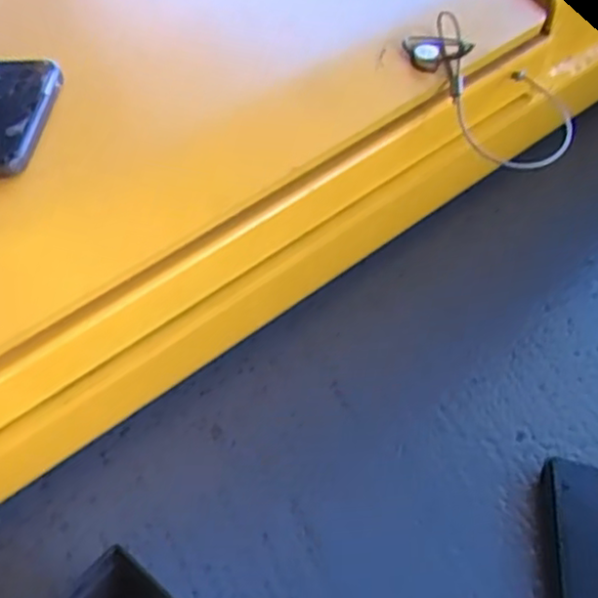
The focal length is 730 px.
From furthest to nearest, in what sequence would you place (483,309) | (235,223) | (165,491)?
(483,309) > (165,491) > (235,223)

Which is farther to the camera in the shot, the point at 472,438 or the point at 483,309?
the point at 483,309

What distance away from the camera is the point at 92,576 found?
1.174 ft

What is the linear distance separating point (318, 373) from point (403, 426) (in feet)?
0.207

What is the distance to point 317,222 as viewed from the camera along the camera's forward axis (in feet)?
1.151

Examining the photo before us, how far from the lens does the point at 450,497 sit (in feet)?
1.337

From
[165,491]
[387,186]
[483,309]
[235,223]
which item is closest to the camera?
[235,223]

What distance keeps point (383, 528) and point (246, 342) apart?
14.4 cm

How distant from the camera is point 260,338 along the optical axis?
476mm

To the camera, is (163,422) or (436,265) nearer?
(163,422)

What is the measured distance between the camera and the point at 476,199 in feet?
1.762

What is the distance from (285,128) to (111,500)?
24.0 cm

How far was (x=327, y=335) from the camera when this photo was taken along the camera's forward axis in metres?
0.481

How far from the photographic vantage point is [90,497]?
1.394ft

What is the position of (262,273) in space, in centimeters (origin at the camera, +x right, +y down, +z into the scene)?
(-1.7, -1.2, 34.5)

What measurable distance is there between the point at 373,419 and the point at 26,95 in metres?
0.263

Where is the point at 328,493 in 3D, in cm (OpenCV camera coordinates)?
(1.7, 11.2, 41.6)

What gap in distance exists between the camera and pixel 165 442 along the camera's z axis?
1.457 feet

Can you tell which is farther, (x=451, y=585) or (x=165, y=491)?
(x=165, y=491)

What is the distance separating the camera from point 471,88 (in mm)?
366

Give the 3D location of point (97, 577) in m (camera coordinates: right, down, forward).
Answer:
(-0.099, 0.137, 0.358)

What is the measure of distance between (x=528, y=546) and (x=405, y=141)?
0.732 feet

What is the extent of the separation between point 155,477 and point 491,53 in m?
0.299
